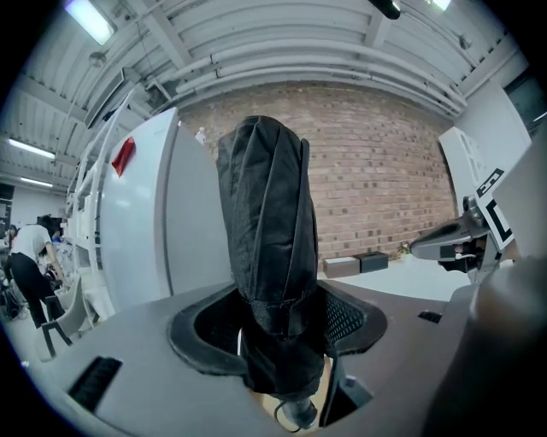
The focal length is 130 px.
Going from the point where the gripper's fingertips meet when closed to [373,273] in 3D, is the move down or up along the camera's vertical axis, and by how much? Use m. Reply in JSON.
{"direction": "down", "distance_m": 0.271}

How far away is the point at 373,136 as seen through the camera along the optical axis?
2.650ft

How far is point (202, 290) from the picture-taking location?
0.07 m

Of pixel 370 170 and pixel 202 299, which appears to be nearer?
pixel 202 299

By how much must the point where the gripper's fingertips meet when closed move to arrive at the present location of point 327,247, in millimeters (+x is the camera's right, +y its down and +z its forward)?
(332, 138, 695)

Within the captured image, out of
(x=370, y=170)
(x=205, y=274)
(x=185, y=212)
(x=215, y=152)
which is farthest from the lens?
(x=215, y=152)

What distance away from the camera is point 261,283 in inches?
3.00

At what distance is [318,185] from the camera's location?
2.738 feet

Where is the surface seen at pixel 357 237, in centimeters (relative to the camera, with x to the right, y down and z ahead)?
(55.4, 13.4, 78.9)

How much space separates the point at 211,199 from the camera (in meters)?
0.61

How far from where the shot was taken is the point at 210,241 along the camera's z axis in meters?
0.59

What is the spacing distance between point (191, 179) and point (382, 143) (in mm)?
1342

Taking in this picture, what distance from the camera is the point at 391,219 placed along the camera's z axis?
767 millimetres

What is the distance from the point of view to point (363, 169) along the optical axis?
0.81m

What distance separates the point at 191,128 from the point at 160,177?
110.8cm

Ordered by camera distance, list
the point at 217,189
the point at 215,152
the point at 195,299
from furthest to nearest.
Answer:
the point at 215,152 → the point at 217,189 → the point at 195,299

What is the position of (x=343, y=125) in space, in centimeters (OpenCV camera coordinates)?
(53.8, -74.1, 83.9)

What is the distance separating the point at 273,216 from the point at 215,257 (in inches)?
25.82

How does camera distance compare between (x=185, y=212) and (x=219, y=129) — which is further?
(x=219, y=129)

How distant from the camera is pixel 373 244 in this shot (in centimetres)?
77.3

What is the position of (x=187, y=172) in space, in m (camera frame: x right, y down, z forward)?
(-0.343, -0.176, 0.431)

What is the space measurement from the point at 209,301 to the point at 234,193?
68 millimetres

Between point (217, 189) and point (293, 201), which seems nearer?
point (293, 201)

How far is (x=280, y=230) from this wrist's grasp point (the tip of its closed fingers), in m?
0.06

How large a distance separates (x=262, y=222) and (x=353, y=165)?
1011mm

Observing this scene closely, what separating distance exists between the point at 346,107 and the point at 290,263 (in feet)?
4.62

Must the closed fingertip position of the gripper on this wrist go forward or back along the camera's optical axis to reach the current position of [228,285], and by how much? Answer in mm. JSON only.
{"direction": "back", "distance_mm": 20}
